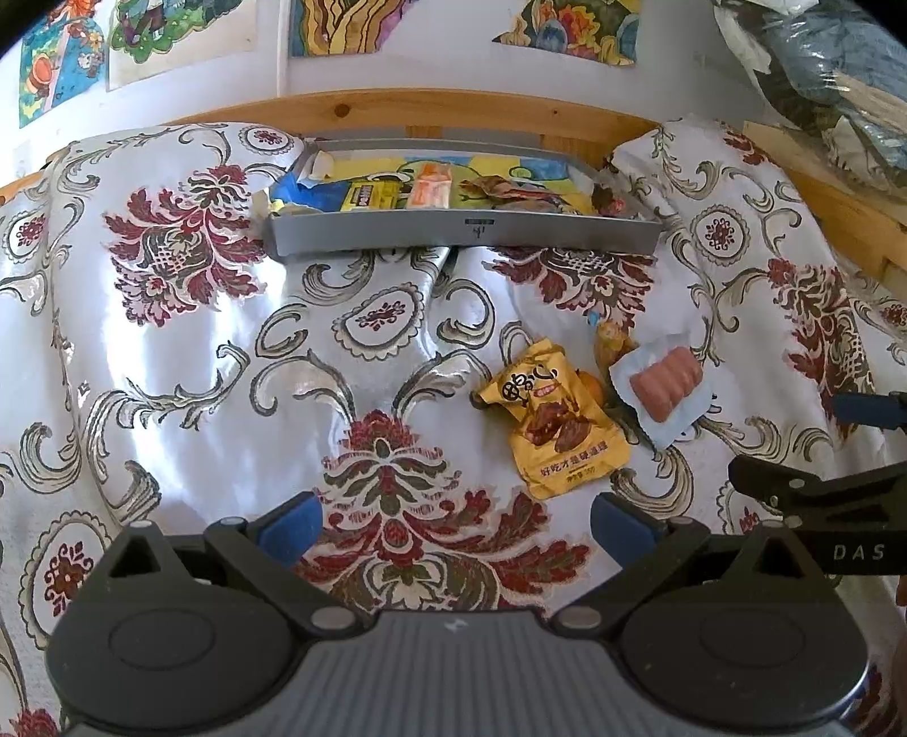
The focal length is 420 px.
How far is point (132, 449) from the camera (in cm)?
15.9
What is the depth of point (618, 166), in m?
0.435
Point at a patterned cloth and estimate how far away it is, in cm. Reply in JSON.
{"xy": [184, 380], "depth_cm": 22.6}
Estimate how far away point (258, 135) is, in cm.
35.9
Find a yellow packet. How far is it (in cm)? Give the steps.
Position in the image: (565, 444)
Opposite edges: (510, 443), (592, 397)
Size in pixels = √((592 − 510)² + (443 − 397)²) = 94 px
Physical size ≈ 5.8 cm
Depth = focal length × physical size ÷ size in pixels = 420 × 5.8 ÷ 94 = 25.9 cm
